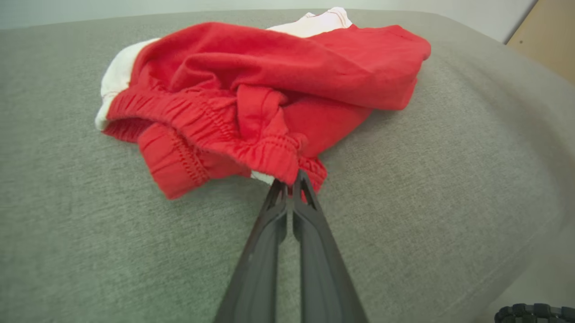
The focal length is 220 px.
> What is the distance between the spot at <219, 211> and the garment at <270, 76>, measured point to point? Use a full sentence.
The distance separating the spot at <219, 211> and the garment at <270, 76> is roughly 0.078 metres.
> Would the spot at <382, 184> be more than 0.26 metres from the camera in this shot?
No.
> How far into the scene is the garment at <270, 76>, counting from the camera? Use a full sentence.
The garment at <270, 76> is at a depth of 0.113 metres.
> Which is closer: the spot at <451, 83>, the spot at <399, 75>? Use a full sentence.
Looking at the spot at <451, 83> and the spot at <399, 75>, the camera sits closer to the spot at <399, 75>.
> What is the Euclidean distance between the spot at <451, 83> and the spot at <464, 101>? Use a full sentence.
Going straight from the spot at <451, 83> to the spot at <464, 101> covers 0.032 metres.
